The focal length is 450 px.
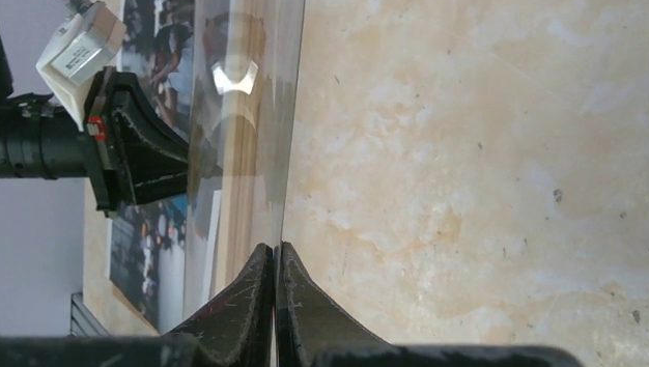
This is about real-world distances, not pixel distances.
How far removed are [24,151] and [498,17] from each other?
32.1 cm

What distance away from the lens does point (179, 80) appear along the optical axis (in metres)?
0.46

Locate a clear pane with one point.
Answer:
[261, 93]

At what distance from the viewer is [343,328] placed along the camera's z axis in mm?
80

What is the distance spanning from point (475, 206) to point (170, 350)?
22.5 cm

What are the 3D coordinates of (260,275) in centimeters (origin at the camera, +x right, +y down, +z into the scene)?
(-1.6, 2.3, 11.0)

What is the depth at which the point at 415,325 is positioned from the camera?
0.27 m

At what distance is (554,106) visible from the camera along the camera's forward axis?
21.2 centimetres

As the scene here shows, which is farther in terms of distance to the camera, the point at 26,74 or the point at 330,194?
the point at 26,74

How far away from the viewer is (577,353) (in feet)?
0.67

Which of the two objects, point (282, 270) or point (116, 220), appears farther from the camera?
point (116, 220)

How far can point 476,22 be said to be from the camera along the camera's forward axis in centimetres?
23.8

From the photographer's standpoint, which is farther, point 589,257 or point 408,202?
point 408,202

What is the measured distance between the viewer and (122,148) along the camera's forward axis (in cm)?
33.0

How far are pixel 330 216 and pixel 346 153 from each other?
0.04 metres

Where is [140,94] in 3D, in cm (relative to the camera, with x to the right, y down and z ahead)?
(-14.3, -6.9, 33.7)

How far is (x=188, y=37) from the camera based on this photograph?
0.45 meters

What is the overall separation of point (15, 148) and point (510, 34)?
33.0cm
